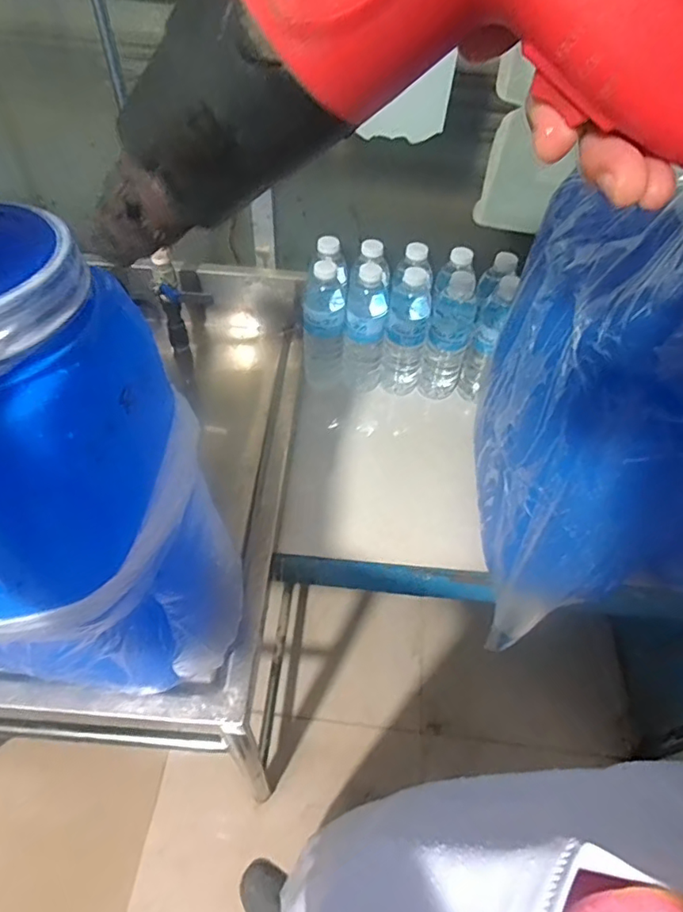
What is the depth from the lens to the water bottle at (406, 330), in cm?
80.4
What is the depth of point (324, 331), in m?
0.762
